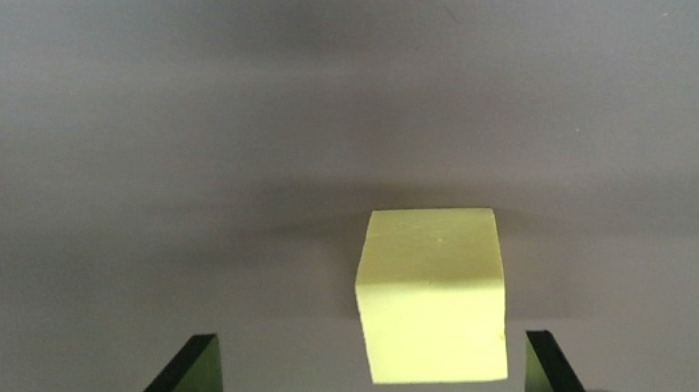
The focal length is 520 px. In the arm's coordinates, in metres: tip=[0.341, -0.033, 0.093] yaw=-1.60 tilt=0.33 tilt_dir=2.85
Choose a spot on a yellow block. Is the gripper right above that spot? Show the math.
Yellow block: pixel (428, 276)
Spot straight below the gripper: (401, 185)
Offset right in the image ≈ 0.015 m
Offset up in the image ≈ -0.017 m
Image right, in the arm's axes = (cos(yaw), sin(yaw)) = (cos(-1.60), sin(-1.60)) = (-0.029, -1.000)
Image up, in the arm's axes = (-sin(yaw), cos(yaw)) = (1.000, -0.029)
Move = offset right × image right + offset up × image up = 0.015 × (-0.029, -1.000) + (-0.017) × (1.000, -0.029) = (-0.017, -0.015) m
Goal = tip + move = (0.341, -0.033) + (-0.017, -0.015) = (0.324, -0.048) m
Distance to move = √((-0.017)² + (-0.015)²) = 0.023 m
Lined up (within 0.02 m)? 0.023 ≥ 0.02, so no
